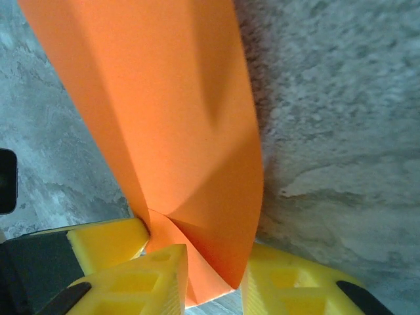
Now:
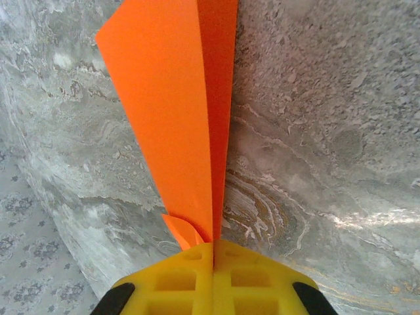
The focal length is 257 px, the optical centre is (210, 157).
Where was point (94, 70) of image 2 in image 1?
[29, 51]
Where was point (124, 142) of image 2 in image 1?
[62, 128]
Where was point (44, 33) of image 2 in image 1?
out of view
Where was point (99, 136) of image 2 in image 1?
[45, 121]
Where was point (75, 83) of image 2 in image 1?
[20, 64]
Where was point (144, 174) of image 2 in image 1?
[81, 163]
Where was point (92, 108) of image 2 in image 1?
[36, 92]
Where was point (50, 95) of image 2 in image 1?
[5, 76]
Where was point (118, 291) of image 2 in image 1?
on the gripper
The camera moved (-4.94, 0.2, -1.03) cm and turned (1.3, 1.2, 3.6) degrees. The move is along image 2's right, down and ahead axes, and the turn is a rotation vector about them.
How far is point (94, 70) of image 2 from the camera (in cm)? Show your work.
Same point in image 1: (29, 51)
Lens distortion: small
With the camera's turn undone = (29, 51) rotated by (-1.3, -1.2, -3.6) degrees = (16, 68)
Shift in x = 16 - 94 = -78 px
Pixels from centre = 16 - 210 = -194 px
Depth = (focal length * move right - pixels from centre * move ahead) / shift = (257 * (-4.94) - (-194) * (-1.03)) / (-78) = (-1269.58 - 199.82) / (-78) = -1469.4 / (-78) = 18.8 cm
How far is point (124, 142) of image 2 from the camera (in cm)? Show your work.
Same point in image 1: (62, 128)
Lens distortion: small
With the camera's turn undone = (62, 128) rotated by (-1.3, -1.2, -3.6) degrees = (54, 143)
Shift in x = 54 - 124 = -70 px
Pixels from centre = 54 - 210 = -156 px
Depth = (focal length * move right - pixels from centre * move ahead) / shift = (257 * (-4.94) - (-156) * (-1.03)) / (-70) = (-1269.58 - 160.68) / (-70) = -1430.26 / (-70) = 20.4 cm
